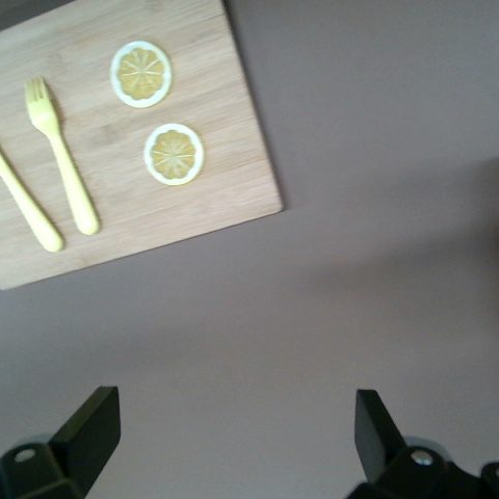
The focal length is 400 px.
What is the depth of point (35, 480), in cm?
9.4
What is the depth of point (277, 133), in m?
0.390
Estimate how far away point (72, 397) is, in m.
0.484
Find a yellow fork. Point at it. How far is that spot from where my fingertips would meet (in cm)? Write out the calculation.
Where the fingertips would meet: pixel (241, 397), depth: about 16.4 cm
Yellow fork: pixel (40, 104), depth: about 38.6 cm
Ahead = object depth - fingertip depth = 38.6 - 16.4 = 22.2 cm
Right of the fingertips: about -20.9 cm
Down from the fingertips: about -20.2 cm
Distance = sqrt(ahead^2 + right^2 + down^2) = sqrt(22.2^2 + (-20.9)^2 + (-20.2)^2) = 36.6 cm
